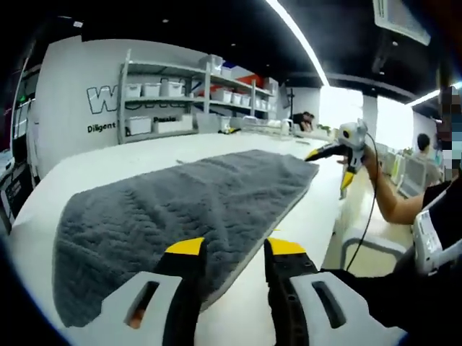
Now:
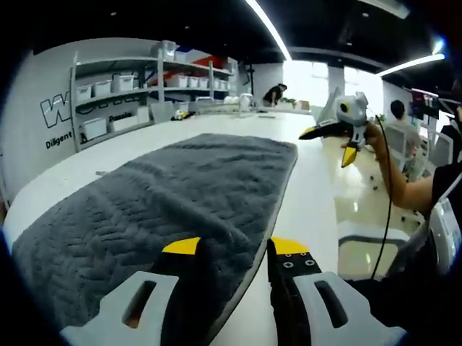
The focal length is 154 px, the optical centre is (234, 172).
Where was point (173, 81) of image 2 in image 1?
[217, 94]
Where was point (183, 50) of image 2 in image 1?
[229, 65]
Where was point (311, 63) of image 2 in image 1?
[347, 90]
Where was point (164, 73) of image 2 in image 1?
[210, 86]
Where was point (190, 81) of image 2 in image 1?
[234, 97]
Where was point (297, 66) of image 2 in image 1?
[334, 93]
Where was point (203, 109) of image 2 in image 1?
[247, 128]
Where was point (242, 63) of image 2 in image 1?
[283, 85]
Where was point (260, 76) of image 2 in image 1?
[299, 100]
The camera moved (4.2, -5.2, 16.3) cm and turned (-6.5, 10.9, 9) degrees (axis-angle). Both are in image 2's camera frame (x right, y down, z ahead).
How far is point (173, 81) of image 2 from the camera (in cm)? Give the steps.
Same point in image 1: (217, 94)
Lens distortion: too large to triangulate
Depth by eye ≈ 248.9 cm
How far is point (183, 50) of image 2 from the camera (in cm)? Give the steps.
Same point in image 1: (229, 65)
Lens distortion: too large to triangulate
Depth by eye ≈ 286.8 cm
